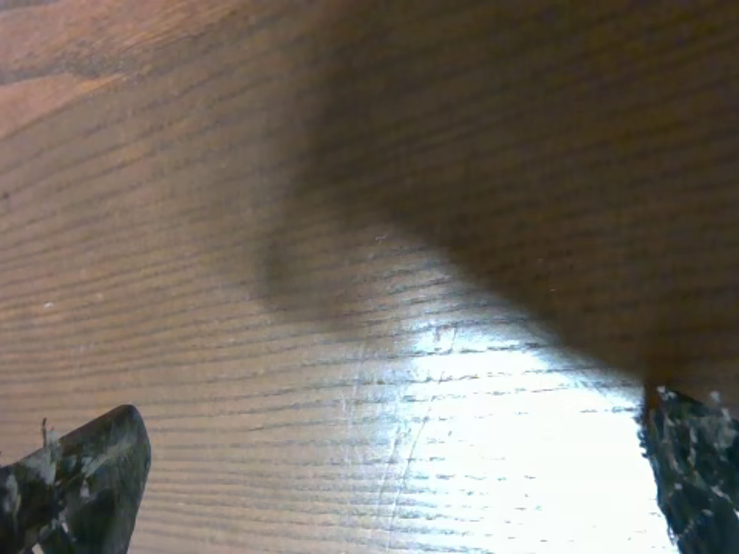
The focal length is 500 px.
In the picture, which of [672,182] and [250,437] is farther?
[250,437]

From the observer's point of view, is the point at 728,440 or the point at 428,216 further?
the point at 428,216

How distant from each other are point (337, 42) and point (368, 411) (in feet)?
0.280

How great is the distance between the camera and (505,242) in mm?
101

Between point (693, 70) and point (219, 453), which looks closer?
point (693, 70)

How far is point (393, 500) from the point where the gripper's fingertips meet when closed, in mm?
40

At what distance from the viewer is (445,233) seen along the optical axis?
10.6 cm

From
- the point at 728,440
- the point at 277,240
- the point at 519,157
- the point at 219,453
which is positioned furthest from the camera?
the point at 219,453

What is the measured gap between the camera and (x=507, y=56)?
0.305 ft

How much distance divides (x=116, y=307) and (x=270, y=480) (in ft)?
0.225

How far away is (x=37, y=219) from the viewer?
0.155 meters

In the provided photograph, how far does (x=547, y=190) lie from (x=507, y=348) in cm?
3.4

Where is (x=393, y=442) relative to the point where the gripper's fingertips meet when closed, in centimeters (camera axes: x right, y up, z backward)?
(0.3, -0.6, -2.9)

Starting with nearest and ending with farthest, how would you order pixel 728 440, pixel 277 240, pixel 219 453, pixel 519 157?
pixel 728 440
pixel 519 157
pixel 277 240
pixel 219 453

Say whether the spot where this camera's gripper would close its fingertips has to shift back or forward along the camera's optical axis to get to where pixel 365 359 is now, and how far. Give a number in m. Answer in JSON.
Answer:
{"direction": "forward", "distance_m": 0.026}

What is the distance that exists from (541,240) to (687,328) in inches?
1.24

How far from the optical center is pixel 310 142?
0.371 ft

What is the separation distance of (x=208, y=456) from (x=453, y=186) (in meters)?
0.108

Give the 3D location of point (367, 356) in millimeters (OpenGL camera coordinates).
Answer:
(0, -19, -121)

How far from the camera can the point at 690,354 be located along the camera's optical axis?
0.092 meters

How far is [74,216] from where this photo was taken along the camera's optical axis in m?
0.148

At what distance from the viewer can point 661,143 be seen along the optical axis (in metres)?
0.086

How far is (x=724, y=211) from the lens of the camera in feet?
0.279

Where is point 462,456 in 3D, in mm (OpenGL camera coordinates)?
(22, -42, -117)

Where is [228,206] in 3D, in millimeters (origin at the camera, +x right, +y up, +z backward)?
(-35, 18, -126)

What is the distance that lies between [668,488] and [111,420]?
10.0 cm

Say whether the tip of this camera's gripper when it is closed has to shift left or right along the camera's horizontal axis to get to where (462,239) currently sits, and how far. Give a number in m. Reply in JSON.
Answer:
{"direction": "right", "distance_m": 0.017}
